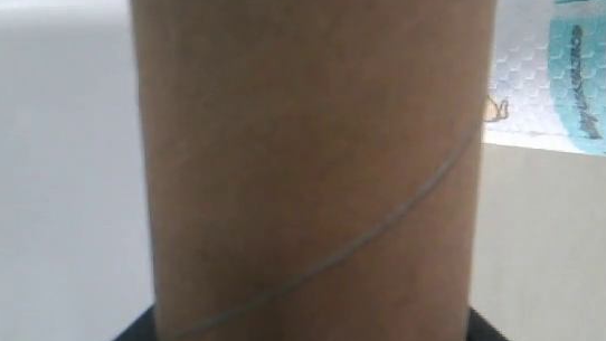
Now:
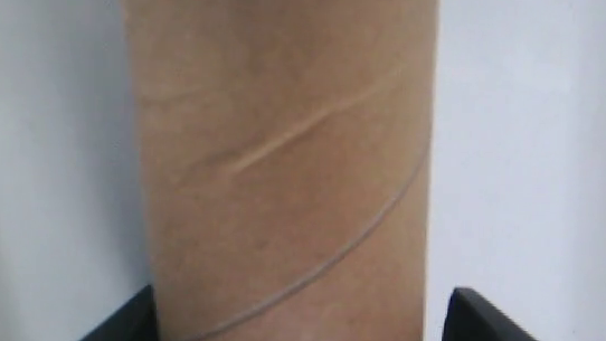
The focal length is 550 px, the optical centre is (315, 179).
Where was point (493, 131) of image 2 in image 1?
hidden
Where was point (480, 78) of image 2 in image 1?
hidden
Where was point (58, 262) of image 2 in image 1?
out of view
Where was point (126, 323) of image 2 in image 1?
on the gripper
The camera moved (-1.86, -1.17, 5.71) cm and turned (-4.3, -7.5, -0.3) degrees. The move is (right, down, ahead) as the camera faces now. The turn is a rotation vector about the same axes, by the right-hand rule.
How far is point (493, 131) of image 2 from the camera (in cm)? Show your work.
In image 1: hidden, so can't triangulate
Depth ≈ 15.9 cm
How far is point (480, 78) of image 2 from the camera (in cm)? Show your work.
In image 1: hidden, so can't triangulate
Depth ≈ 15.3 cm
